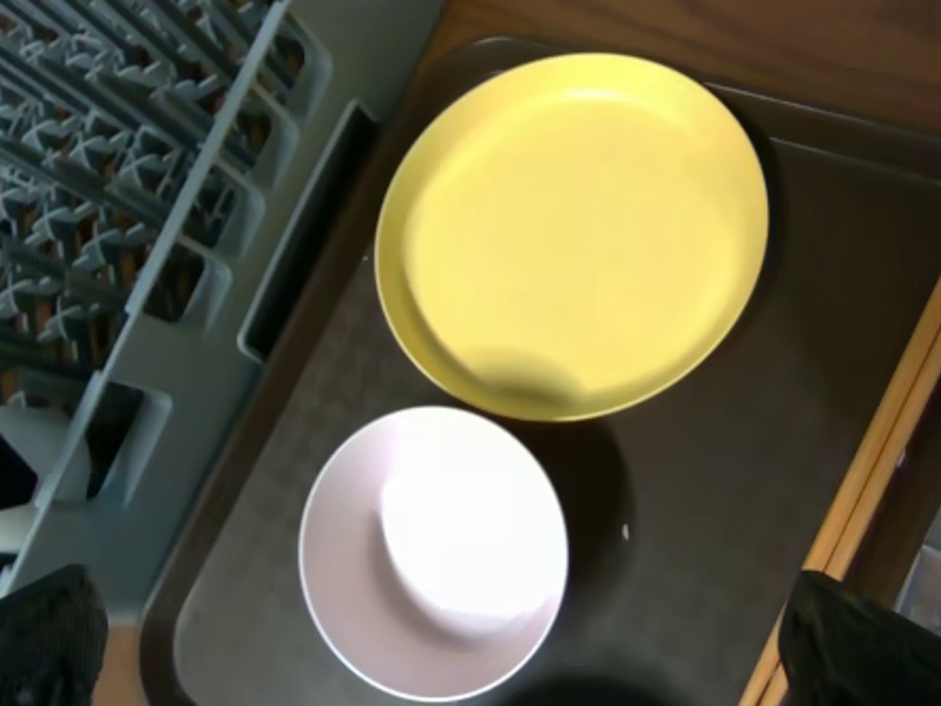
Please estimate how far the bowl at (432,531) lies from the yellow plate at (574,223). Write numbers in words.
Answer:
seven inches
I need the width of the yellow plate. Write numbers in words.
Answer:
seven inches
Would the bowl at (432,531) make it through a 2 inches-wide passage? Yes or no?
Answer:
no
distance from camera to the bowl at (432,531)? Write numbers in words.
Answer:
thirteen inches
